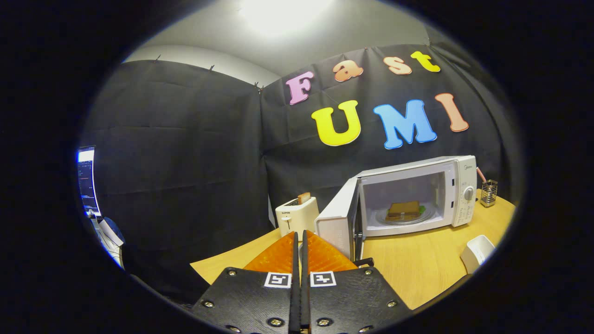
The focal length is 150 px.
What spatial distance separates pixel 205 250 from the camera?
661 millimetres

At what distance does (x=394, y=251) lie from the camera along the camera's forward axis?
316mm

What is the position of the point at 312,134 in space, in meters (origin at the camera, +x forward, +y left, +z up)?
(0.995, -0.065, 0.297)

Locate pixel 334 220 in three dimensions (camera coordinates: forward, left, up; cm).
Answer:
(13.8, -3.1, -5.2)

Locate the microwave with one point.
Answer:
[417, 195]

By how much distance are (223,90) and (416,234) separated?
1497mm

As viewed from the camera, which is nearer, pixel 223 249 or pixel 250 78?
pixel 223 249

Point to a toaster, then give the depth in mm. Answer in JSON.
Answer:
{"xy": [296, 215], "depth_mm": 525}

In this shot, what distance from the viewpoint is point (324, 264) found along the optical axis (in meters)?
0.087

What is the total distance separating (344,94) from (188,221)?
132.7cm

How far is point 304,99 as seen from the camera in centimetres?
102.6

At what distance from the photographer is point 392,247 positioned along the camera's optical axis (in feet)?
1.118

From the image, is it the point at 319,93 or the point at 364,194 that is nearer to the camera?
the point at 364,194

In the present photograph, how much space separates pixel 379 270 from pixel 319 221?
0.964 feet

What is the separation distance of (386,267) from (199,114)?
4.030 feet

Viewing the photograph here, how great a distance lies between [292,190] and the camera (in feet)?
3.497

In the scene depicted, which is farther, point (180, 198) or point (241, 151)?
point (241, 151)

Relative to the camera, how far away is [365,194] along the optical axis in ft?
1.400

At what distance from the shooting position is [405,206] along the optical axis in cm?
42.5
